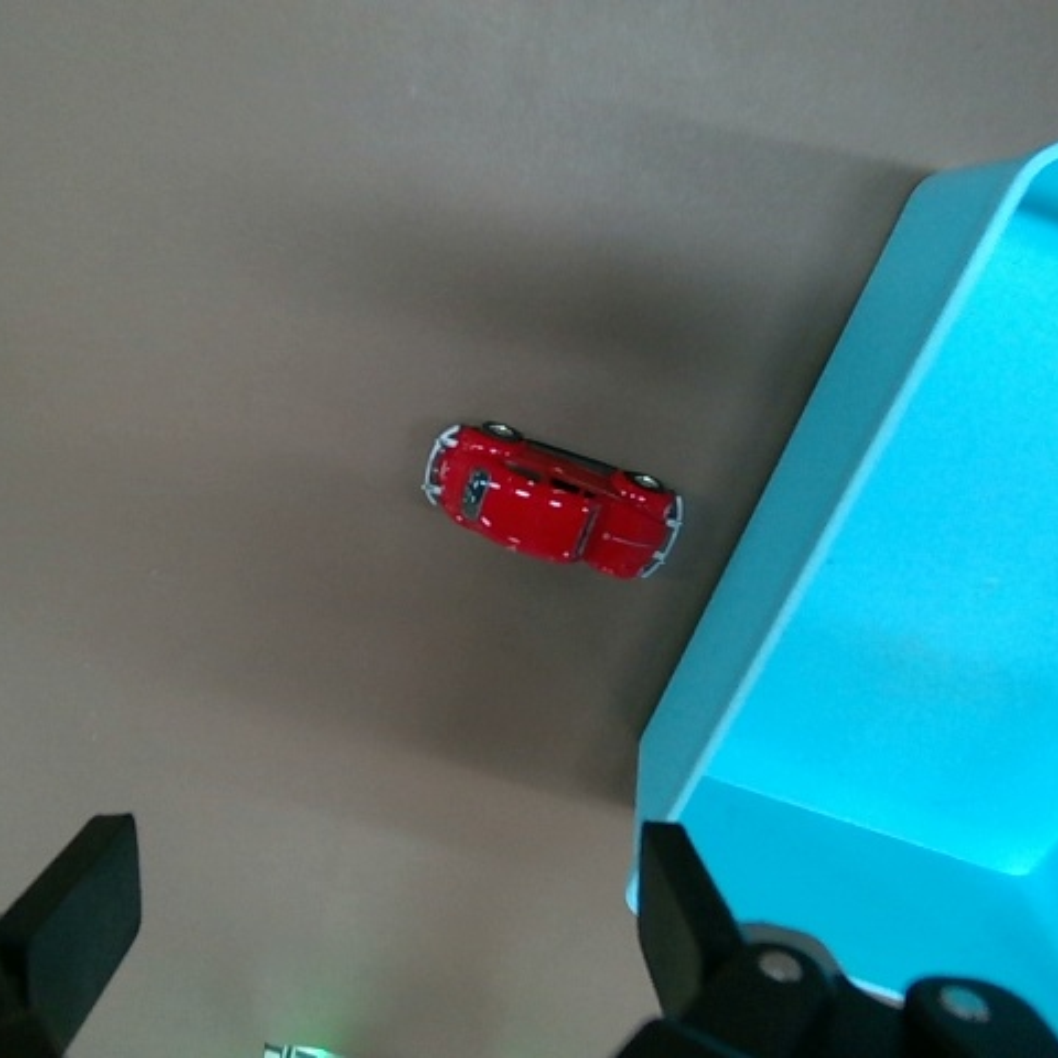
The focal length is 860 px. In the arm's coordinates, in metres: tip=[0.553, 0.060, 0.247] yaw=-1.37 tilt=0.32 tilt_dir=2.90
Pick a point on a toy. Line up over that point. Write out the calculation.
Toy: at (543, 501)
Where the gripper would land: (493, 471)
Offset right in the image: about 0.021 m
Offset up in the image: about -0.010 m
Image right, in the arm's axes = (cos(yaw), sin(yaw)) = (cos(-1.37), sin(-1.37)) = (0.199, -0.980)
Image up, in the arm's axes = (-sin(yaw), cos(yaw)) = (0.980, 0.199)
Move = offset right * image right + offset up * image up = 0.021 * (0.199, -0.980) + (-0.010) * (0.980, 0.199) = (-0.006, -0.023) m
New position = tip + move = (0.553, 0.060) + (-0.006, -0.023) = (0.547, 0.037) m
Distance to move = sqrt((-0.006)^2 + (-0.023)^2) = 0.024 m
Lined up before the move (within 0.02 m)? 0.024 >= 0.02, so no
